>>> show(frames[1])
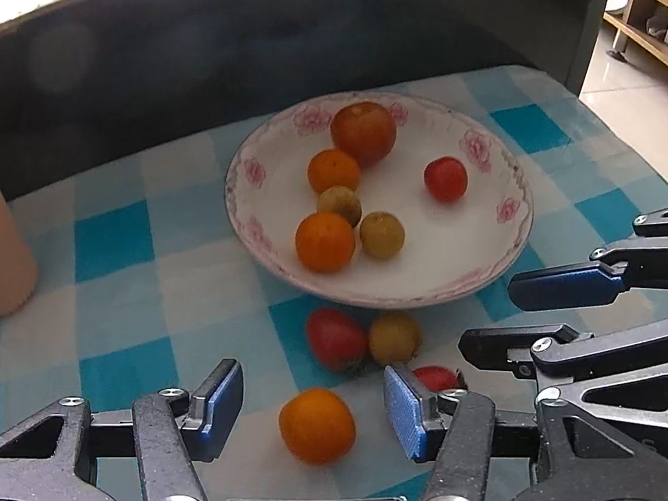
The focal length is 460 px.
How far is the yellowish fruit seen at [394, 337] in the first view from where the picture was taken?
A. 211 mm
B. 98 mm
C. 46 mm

A. 211 mm

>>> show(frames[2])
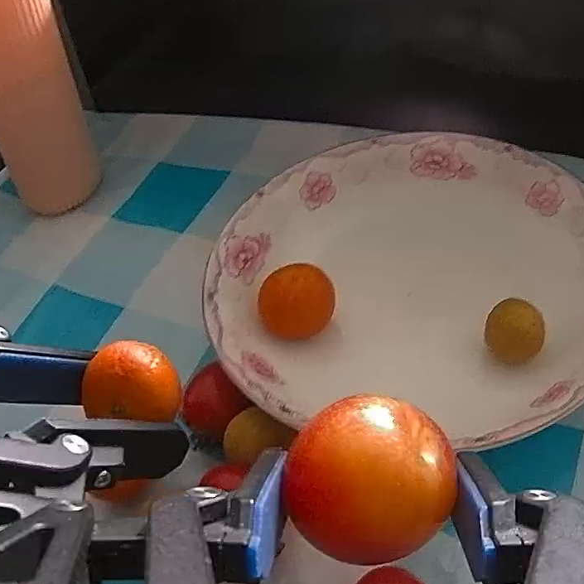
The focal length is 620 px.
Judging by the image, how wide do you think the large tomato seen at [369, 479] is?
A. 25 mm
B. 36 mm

B. 36 mm

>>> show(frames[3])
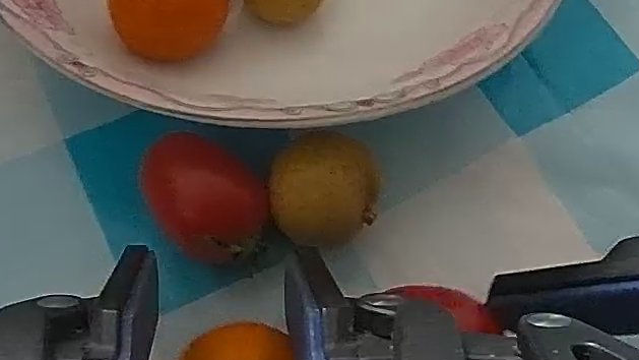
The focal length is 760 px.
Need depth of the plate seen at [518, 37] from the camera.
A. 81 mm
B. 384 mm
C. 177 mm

C. 177 mm

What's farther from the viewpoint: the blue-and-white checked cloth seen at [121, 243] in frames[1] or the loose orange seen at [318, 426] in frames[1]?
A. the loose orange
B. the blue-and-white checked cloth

B. the blue-and-white checked cloth

